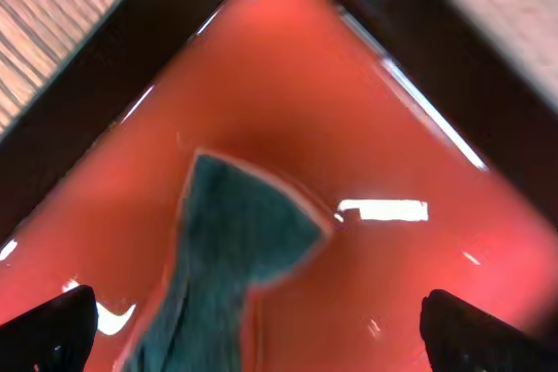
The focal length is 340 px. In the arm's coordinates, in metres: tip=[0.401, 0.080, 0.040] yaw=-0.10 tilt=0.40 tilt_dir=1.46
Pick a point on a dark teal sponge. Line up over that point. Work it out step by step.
Dark teal sponge: pixel (239, 247)
Where the gripper would land: (258, 268)
Error right in the picture: about -0.007 m
Error up in the picture: about 0.008 m
Picture right, in the arm's axes = (cos(yaw), sin(yaw)) = (cos(-0.10), sin(-0.10)) = (0.995, -0.100)
Picture up, in the arm's axes = (-sin(yaw), cos(yaw)) = (0.100, 0.995)
Move = error right * picture right + error up * picture up = -0.007 * (0.995, -0.100) + 0.008 * (0.100, 0.995) = (-0.006, 0.009) m
Goal = tip + move = (0.401, 0.080) + (-0.006, 0.009) = (0.395, 0.089) m
Distance to move = sqrt((-0.006)^2 + 0.009^2) = 0.011 m
Lined up already (within 0.02 m)? 0.011 < 0.02, so yes
